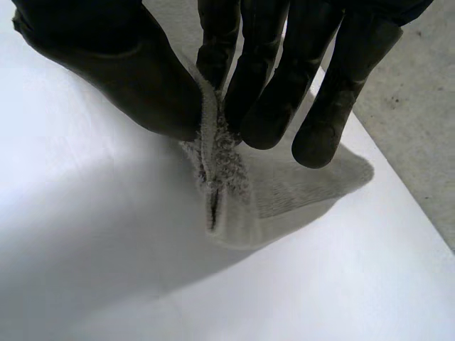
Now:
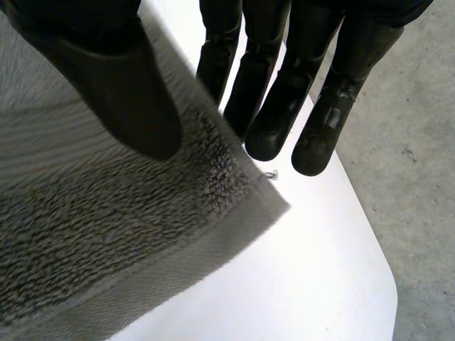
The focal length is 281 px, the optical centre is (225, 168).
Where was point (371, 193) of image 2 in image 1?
[453, 226]
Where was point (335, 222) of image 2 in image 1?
[422, 258]
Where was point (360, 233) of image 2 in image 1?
[449, 268]
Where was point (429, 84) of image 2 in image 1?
out of view
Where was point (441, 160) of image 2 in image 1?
out of view
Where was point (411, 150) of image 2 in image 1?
out of view
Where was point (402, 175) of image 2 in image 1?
out of view
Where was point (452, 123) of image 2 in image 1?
out of view
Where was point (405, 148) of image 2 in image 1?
out of view
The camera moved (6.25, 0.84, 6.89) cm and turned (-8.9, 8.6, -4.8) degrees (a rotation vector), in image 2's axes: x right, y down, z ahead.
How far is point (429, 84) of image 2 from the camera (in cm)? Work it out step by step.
Same point in image 1: out of view, so can't triangulate
Estimated depth ≈ 42.8 cm
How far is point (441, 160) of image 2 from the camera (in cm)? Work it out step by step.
Same point in image 1: out of view, so can't triangulate
Estimated depth ≈ 44.1 cm
